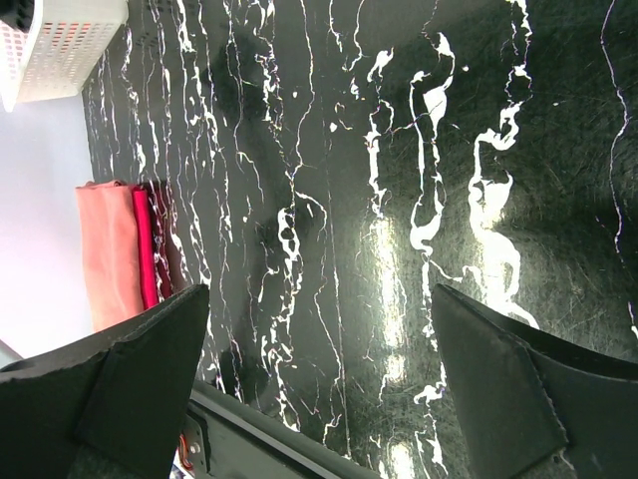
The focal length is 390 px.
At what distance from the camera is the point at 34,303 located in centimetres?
68.7

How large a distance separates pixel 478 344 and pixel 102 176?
0.71 m

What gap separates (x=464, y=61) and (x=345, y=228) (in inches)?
5.01

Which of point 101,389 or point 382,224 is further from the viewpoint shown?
point 382,224

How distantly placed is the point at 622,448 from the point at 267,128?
12.24 inches

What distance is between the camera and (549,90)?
7.00 inches

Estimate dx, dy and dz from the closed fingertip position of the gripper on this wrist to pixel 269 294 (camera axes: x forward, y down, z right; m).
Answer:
(0.206, 0.027, -0.047)

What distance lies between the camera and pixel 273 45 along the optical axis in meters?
0.31

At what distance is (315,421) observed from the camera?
0.33 meters

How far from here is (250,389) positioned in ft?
1.32

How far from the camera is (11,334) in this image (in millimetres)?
670

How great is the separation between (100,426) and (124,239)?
499mm

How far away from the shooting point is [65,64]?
556mm

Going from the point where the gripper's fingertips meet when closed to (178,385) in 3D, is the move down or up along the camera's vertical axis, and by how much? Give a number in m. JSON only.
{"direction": "down", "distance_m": 0.024}

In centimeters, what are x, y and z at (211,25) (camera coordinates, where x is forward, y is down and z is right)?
(36.7, -20.7, -10.5)

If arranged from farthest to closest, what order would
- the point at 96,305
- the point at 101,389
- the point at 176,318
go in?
the point at 96,305
the point at 176,318
the point at 101,389

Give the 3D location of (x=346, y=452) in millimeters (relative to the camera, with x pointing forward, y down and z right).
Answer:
(310, 166, 19)

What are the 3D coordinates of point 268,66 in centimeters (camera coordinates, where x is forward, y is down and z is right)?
(31.5, -14.4, -4.4)

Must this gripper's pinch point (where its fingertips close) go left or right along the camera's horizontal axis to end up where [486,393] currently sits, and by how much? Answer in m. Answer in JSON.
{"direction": "right", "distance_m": 0.044}

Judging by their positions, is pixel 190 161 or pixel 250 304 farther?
pixel 190 161

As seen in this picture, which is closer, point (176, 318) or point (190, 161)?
point (176, 318)

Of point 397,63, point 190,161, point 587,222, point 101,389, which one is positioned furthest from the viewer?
point 190,161

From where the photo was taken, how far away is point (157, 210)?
20.13 inches

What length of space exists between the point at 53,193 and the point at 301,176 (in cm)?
61.1

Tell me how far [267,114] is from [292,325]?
0.591 ft

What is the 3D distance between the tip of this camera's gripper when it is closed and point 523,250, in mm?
114

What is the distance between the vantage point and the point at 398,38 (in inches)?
9.04
